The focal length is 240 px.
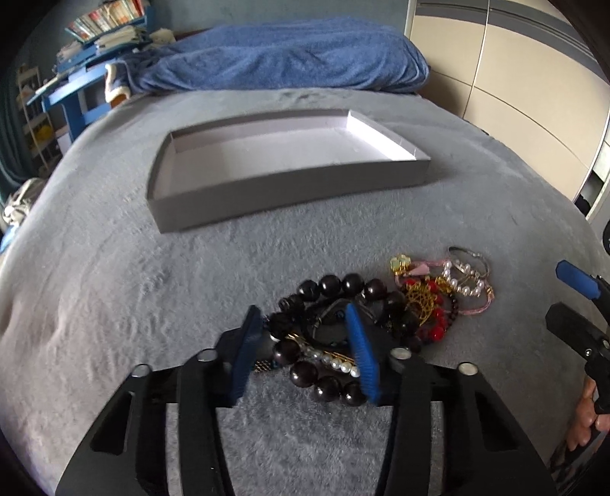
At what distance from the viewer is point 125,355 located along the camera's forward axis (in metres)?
0.106

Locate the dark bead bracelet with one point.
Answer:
[324,366]

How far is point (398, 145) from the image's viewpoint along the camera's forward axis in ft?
0.901

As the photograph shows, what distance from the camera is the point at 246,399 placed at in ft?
0.335

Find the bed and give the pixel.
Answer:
(95, 286)

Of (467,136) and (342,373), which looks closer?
(342,373)

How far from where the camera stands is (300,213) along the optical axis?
200 mm

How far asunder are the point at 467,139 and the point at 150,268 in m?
0.710

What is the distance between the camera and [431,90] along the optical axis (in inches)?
48.77

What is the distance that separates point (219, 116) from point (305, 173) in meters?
0.347

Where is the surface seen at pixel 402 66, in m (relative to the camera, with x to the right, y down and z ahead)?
(0.398, -0.759, 0.677)

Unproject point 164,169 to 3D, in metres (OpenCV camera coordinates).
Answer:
(-0.156, -0.091, 0.214)

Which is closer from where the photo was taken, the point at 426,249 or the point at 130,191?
the point at 426,249

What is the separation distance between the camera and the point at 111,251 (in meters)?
0.158

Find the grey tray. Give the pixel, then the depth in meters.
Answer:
(290,187), 0.188 meters

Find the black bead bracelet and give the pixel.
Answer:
[328, 284]

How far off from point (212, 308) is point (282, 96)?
23.44 inches

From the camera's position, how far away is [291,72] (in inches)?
27.71

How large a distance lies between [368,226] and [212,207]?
129 mm

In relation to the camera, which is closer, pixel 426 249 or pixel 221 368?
pixel 221 368

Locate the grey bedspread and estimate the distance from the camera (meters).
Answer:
(114, 290), 0.135 meters

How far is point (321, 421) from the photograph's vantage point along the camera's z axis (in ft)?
0.318
